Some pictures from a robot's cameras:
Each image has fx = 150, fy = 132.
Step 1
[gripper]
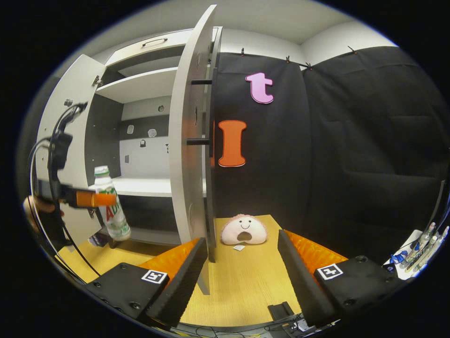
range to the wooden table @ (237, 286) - 375 mm
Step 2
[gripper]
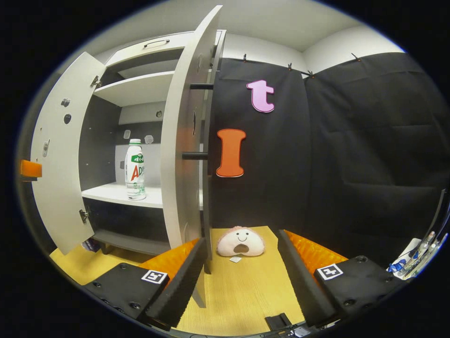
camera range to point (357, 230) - 542 mm
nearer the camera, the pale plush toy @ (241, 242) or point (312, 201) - the pale plush toy @ (241, 242)
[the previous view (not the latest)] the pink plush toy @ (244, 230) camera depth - 628 mm
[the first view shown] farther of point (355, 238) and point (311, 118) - point (311, 118)
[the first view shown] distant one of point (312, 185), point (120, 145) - point (312, 185)
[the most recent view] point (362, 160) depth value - 574 mm
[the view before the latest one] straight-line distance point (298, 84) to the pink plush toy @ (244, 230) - 1199 mm
